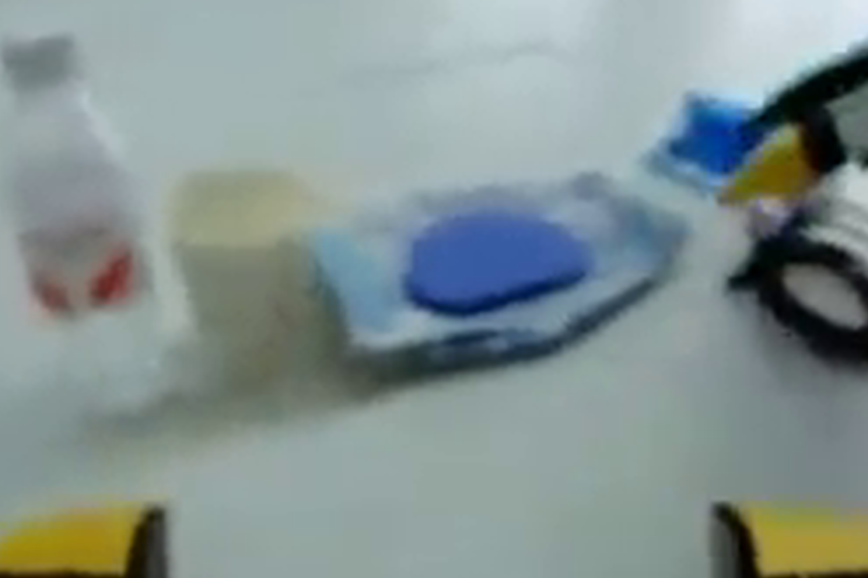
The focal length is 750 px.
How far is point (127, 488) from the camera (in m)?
0.282
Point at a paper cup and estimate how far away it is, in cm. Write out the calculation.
Pixel: (239, 222)
Edges: (183, 280), (312, 273)
Apparent size = √((312 − 183)² + (280 − 273)²) = 129 px
Actual size ≈ 5.9 cm
Distance from the camera = focal length × actual size / apparent size = 750 × 5.9 / 129 = 34.3 cm
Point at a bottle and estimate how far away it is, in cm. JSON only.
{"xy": [68, 183], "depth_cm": 25.9}
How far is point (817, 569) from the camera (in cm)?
8.0
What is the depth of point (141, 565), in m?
0.084
